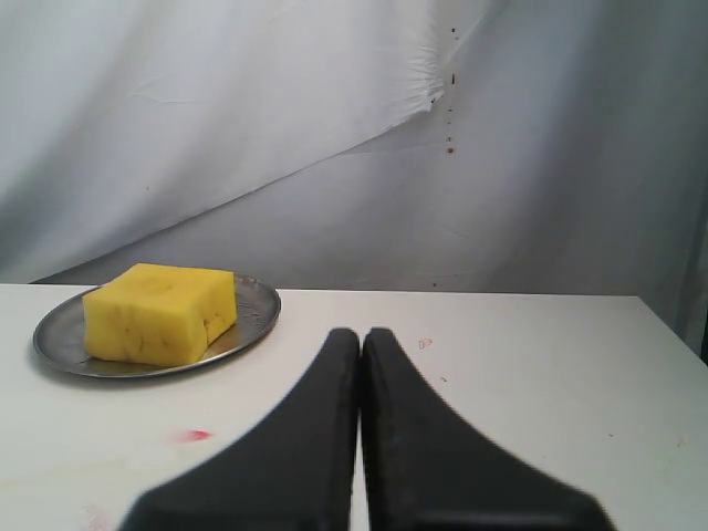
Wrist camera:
the yellow sponge at column 158, row 315_width ... 15.3 cm
